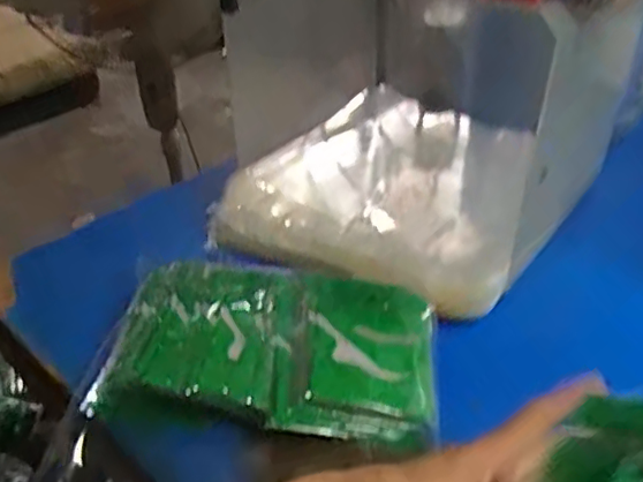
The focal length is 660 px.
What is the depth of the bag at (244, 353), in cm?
56.5
